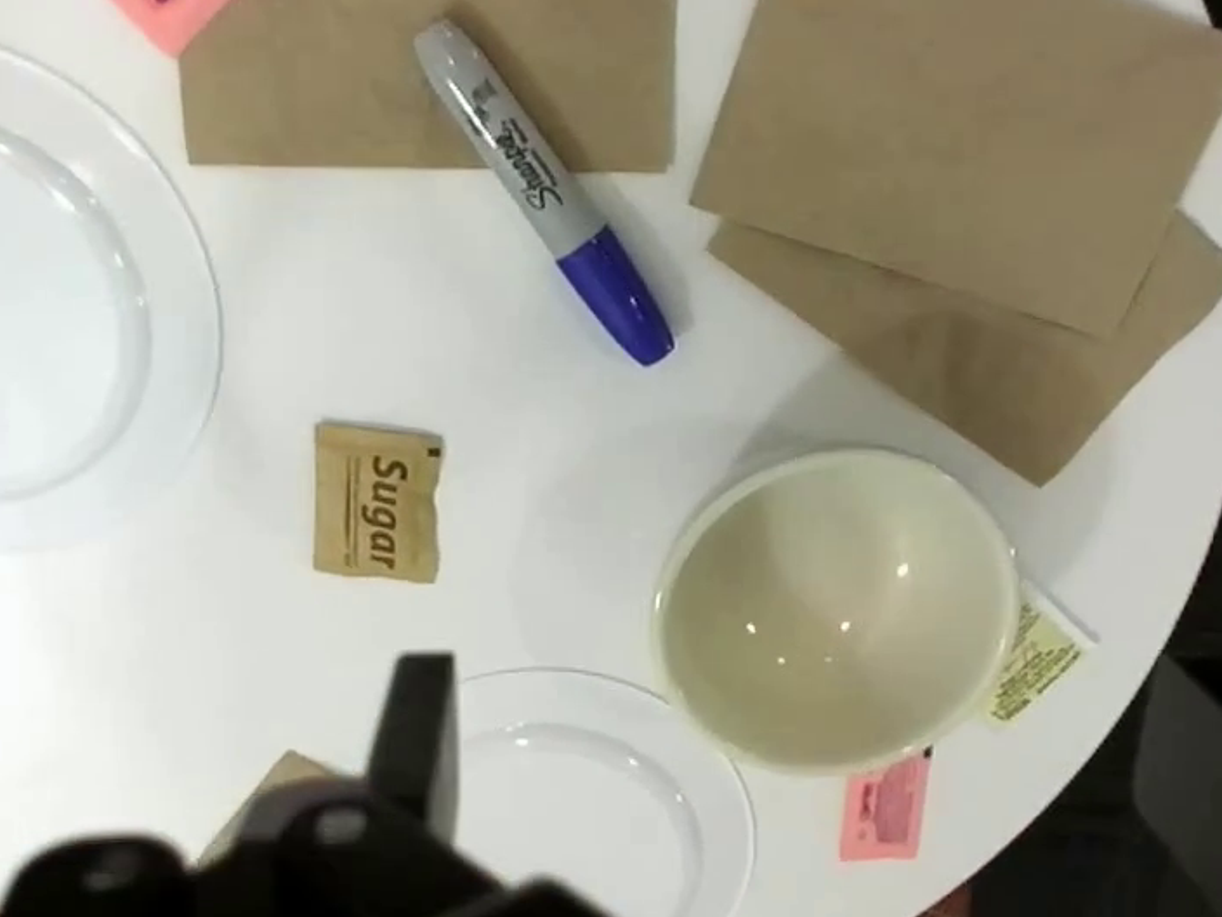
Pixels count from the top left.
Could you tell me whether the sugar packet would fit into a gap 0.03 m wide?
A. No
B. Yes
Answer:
A. No
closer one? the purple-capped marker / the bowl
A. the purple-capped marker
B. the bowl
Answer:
A. the purple-capped marker
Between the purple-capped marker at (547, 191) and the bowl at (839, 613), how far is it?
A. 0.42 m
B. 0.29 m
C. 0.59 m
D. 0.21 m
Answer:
D. 0.21 m
